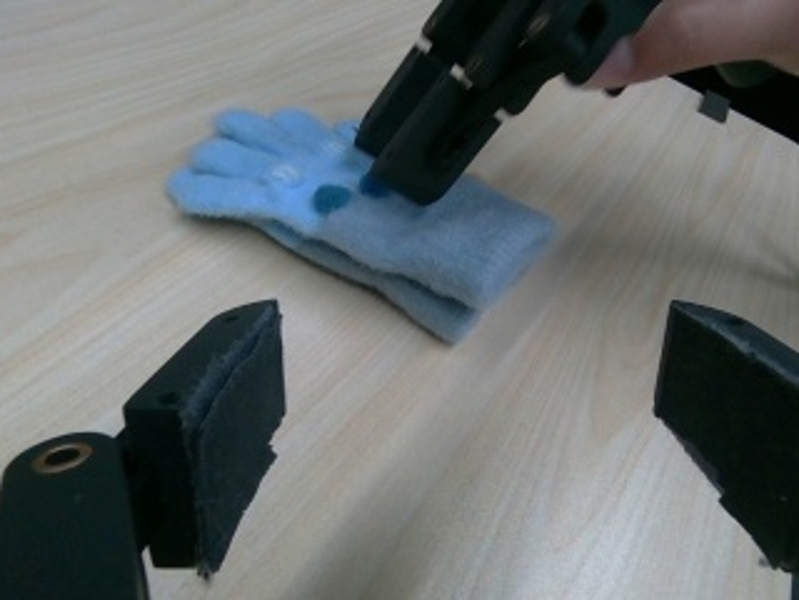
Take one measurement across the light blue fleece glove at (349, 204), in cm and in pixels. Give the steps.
Real span ≈ 12.5 cm
Opposite edges: (213, 137), (509, 283)
Apparent span = sqrt((509 - 213)^2 + (283 - 137)^2) = 330 px
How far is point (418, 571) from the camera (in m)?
0.137
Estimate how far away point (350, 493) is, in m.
0.146
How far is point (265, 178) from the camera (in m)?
0.191
